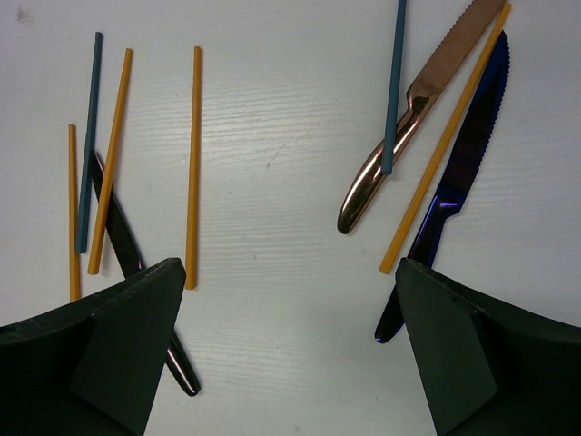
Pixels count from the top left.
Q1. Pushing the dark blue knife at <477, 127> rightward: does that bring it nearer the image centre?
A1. no

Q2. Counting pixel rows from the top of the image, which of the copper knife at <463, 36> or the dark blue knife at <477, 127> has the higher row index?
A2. the dark blue knife

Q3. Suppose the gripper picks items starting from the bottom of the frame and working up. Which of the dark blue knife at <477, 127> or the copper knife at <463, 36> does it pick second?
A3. the copper knife

